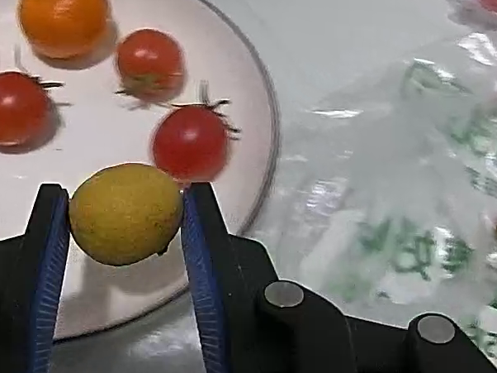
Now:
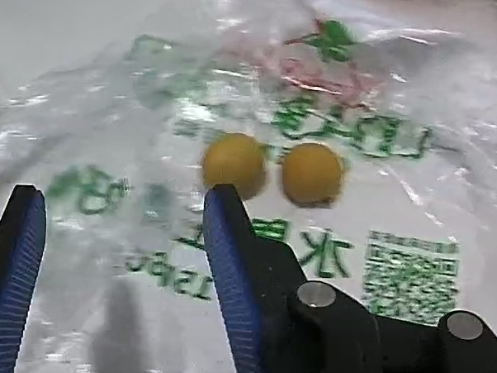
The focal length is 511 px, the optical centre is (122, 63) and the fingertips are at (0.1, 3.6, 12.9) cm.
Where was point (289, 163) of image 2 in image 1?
out of view
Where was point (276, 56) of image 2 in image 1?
out of view
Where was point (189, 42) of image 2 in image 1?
[464, 82]
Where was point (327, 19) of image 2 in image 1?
out of view
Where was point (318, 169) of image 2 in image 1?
out of view
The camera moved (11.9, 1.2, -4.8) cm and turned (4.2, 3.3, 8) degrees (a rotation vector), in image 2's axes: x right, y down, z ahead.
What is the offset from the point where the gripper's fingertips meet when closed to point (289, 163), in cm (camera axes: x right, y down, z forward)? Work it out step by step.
Same point in image 1: out of view, so can't triangulate
Depth ≈ 19.5 cm
Right of the camera ≈ 6.7 cm
Down from the camera ≈ 4.0 cm
From the fingertips = (right, down, depth) − fingertips = (6.7, 4.0, 19.5) − (0.1, 3.6, 12.9) = (6.6, 0.4, 6.6) cm
Would the fingertips close on that exact spot? no
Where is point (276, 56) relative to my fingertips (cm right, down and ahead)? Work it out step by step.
Same point in image 1: out of view, so can't triangulate
Depth ≈ 24.0 cm
Right of the camera ≈ 7.5 cm
Down from the camera ≈ -0.3 cm
From the fingertips = (right, down, depth) − fingertips = (7.5, -0.3, 24.0) − (0.1, 3.6, 12.9) = (7.4, -3.9, 11.1) cm
Would the fingertips close on that exact spot? no
